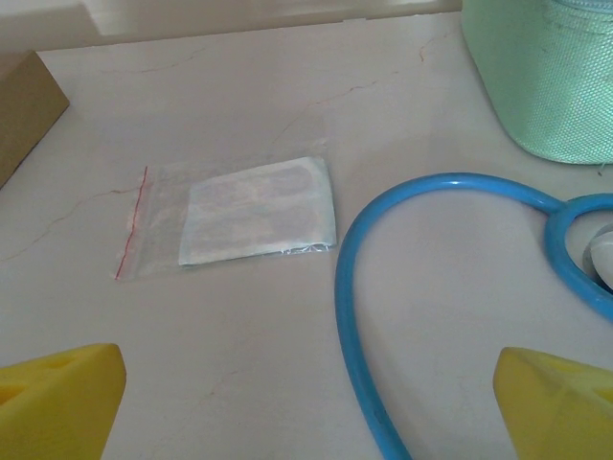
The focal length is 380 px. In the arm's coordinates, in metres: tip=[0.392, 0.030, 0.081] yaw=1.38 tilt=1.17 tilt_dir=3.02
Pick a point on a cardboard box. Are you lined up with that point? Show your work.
Cardboard box: at (33, 101)
Spot straight below the gripper: (335, 427)
Gap right in the image ≈ -0.238 m
Gap up in the image ≈ 0.242 m
Image right, in the arm's axes = (cos(yaw), sin(yaw)) = (cos(1.38), sin(1.38)) = (0.190, 0.982)
Image up, in the arm's axes = (-sin(yaw), cos(yaw)) = (-0.982, 0.190)
Move = gap right * image right + gap up * image up = -0.238 * (0.190, 0.982) + 0.242 * (-0.982, 0.190) = (-0.283, -0.188) m
Target = tip + move = (0.392, 0.030) + (-0.283, -0.188) = (0.109, -0.158) m
Distance to move = sqrt((-0.283)^2 + (-0.188)^2) = 0.340 m
Lined up (within 0.02 m)? 0.340 >= 0.02, so no
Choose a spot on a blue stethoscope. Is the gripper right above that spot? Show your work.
Blue stethoscope: at (562, 213)
Spot straight below the gripper: (335, 427)
Gap right in the image ≈ 0.116 m
Gap up in the image ≈ 0.090 m
Image right, in the arm's axes = (cos(yaw), sin(yaw)) = (cos(1.38), sin(1.38)) = (0.190, 0.982)
Image up, in the arm's axes = (-sin(yaw), cos(yaw)) = (-0.982, 0.190)
Move = gap right * image right + gap up * image up = 0.116 * (0.190, 0.982) + 0.090 * (-0.982, 0.190) = (-0.066, 0.131) m
Target = tip + move = (0.392, 0.030) + (-0.066, 0.131) = (0.326, 0.161) m
Distance to move = sqrt((-0.066)^2 + 0.131^2) = 0.147 m
Lined up (within 0.02 m)? 0.147 >= 0.02, so no
